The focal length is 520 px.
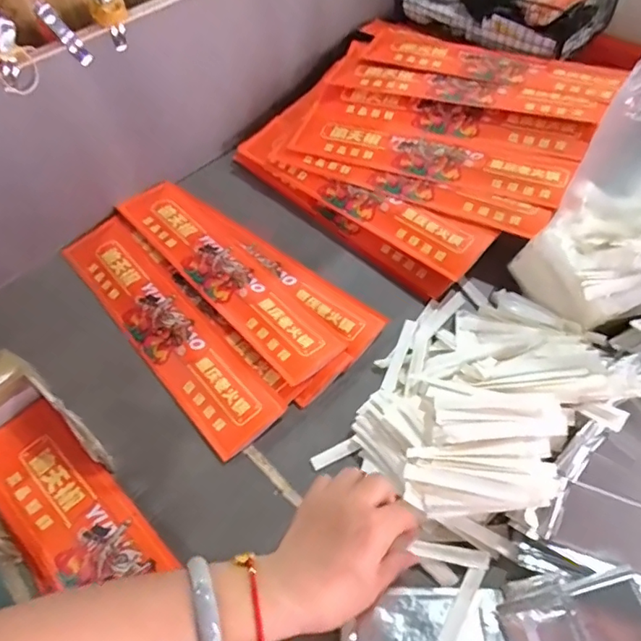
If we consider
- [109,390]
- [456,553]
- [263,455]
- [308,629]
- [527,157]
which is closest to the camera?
[308,629]

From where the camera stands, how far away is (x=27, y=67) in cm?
48.3

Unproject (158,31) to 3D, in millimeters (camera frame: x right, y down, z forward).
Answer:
(-173, -308, 554)

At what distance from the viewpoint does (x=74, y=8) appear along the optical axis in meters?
0.57

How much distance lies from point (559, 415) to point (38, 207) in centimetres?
58.8

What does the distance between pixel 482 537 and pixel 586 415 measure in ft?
0.42

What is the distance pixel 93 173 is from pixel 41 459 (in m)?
0.34

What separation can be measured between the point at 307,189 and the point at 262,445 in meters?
0.32

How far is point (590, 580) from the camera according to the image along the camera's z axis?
36.3 centimetres

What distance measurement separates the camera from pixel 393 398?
0.46 metres

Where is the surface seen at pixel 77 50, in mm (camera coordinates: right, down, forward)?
(-233, -258, 499)

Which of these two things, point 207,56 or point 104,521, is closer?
point 104,521

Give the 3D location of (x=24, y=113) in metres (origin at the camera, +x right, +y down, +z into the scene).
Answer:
(-0.288, -0.201, 0.507)

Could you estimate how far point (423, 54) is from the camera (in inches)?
26.36

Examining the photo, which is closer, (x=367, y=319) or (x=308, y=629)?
(x=308, y=629)

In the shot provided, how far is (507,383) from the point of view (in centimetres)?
43.2

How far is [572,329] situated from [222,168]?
1.517 feet

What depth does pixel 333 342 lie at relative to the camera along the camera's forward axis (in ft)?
1.68

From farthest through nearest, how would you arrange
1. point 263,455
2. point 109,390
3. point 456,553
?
point 109,390, point 263,455, point 456,553

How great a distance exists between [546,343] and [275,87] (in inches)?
20.00

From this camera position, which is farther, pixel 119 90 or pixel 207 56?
pixel 207 56

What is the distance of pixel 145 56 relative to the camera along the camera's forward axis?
56.0 centimetres

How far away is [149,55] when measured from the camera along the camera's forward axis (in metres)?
0.56
